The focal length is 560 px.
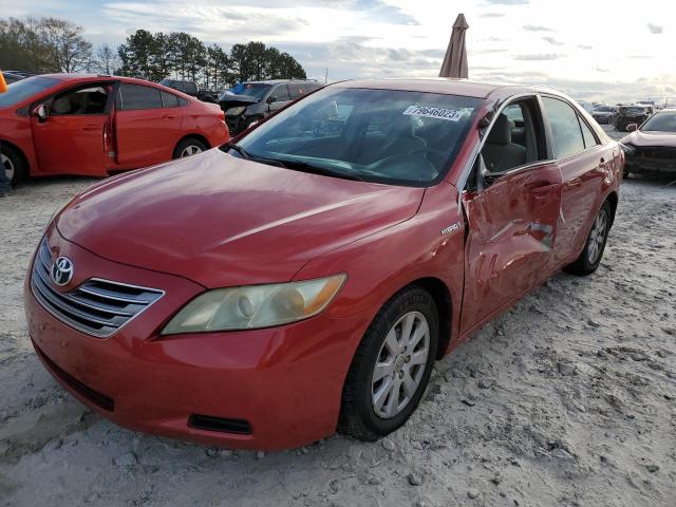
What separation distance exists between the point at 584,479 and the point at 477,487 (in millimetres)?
470

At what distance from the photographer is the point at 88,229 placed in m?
2.29

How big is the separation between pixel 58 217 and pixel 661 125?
11299 mm

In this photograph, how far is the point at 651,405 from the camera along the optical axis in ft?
9.52

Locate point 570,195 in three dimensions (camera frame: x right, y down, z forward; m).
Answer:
(1.55, -0.38, 3.74)

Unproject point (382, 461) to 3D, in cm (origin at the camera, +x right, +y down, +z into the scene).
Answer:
(19, 87, 236)

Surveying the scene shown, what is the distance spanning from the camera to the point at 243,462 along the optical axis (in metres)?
2.31

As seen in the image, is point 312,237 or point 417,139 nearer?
point 312,237

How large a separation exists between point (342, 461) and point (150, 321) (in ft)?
3.32

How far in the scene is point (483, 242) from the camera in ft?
9.16

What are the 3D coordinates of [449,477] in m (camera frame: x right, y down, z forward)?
(0.45, 0.91, 2.29)

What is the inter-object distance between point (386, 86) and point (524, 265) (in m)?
1.38

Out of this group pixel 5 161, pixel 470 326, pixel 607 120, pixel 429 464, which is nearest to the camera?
pixel 429 464

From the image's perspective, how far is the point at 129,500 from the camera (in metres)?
2.07

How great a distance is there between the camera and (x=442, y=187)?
2645 millimetres

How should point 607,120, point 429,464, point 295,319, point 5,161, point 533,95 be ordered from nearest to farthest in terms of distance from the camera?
point 295,319 < point 429,464 < point 533,95 < point 5,161 < point 607,120

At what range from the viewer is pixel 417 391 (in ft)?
8.57

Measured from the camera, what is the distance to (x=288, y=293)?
6.40ft

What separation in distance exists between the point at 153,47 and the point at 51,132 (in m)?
73.0

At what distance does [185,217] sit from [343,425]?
1061 mm

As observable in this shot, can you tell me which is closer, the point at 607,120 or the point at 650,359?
the point at 650,359

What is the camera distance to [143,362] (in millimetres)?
1911
